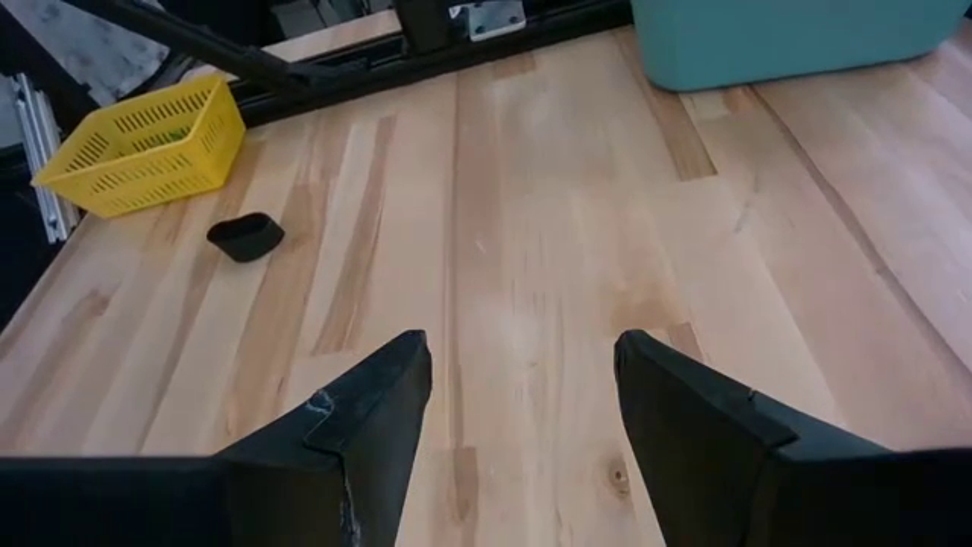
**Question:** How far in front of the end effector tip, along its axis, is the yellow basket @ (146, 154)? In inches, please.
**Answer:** About 12.0 inches.

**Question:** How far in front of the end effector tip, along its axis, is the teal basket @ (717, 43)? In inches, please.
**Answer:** About 9.6 inches.

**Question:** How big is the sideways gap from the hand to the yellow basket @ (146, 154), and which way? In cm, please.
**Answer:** Left by 28.3 centimeters.

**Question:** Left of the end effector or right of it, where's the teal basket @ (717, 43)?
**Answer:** Right.

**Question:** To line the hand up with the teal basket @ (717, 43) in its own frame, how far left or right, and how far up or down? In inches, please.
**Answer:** Right by 5.3 inches, up by 3.2 inches.

